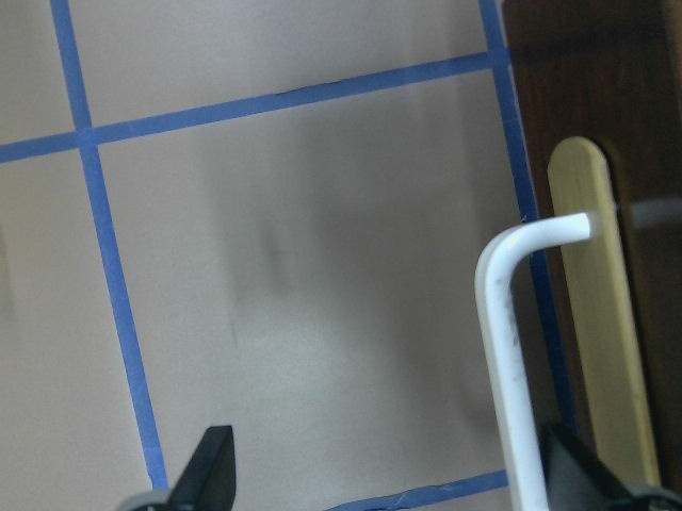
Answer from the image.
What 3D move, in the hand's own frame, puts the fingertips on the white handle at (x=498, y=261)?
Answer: Right by 4.1 cm, then up by 5.4 cm, then forward by 1.9 cm
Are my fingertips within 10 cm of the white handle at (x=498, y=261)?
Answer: Yes
